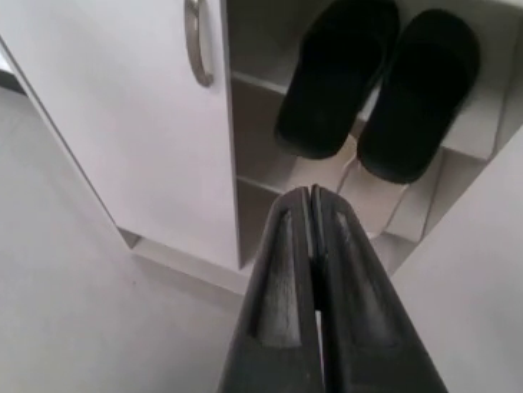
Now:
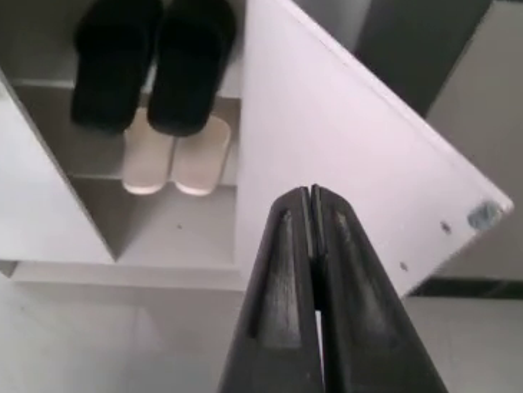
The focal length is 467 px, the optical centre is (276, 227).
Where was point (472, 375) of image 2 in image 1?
out of view
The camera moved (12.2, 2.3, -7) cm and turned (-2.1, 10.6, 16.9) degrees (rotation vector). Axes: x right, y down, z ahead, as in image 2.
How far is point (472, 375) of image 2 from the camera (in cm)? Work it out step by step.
In image 1: out of view, so can't triangulate
Depth ~ 116.2 cm
